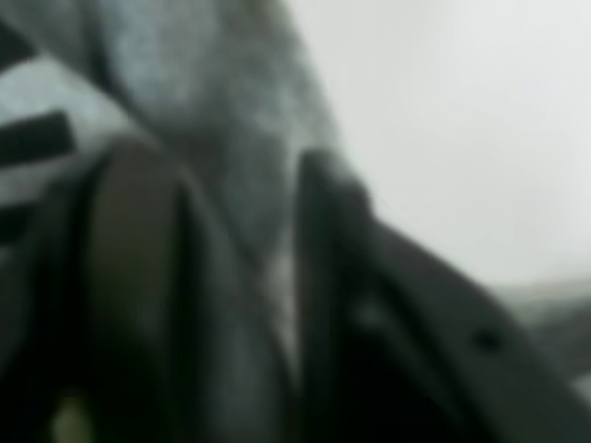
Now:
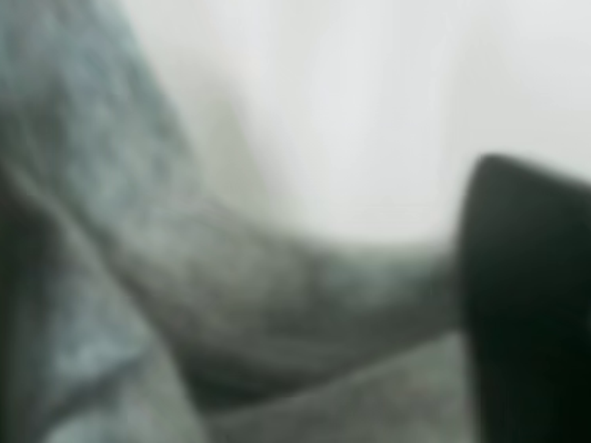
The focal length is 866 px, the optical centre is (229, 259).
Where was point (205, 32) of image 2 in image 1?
[326, 55]
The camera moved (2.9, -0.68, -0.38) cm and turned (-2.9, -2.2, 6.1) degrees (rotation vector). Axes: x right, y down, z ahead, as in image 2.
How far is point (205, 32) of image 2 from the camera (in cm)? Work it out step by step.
In image 1: (326, 55)
Lens distortion: small
Without the rotation = (326, 55) rotated by (2.9, 2.2, -6.1) degrees = (336, -4)
Parallax in x = 336 - 205 = 131 px
Pixels from centre = 336 - 229 = 107 px
Depth = (focal length · move right - pixels from centre · move ahead) / parallax = (866 · 2.9 - 107 · (-0.38)) / 131 = (2511.4 - (-40.66)) / 131 = 2552.06 / 131 = 19.5 cm
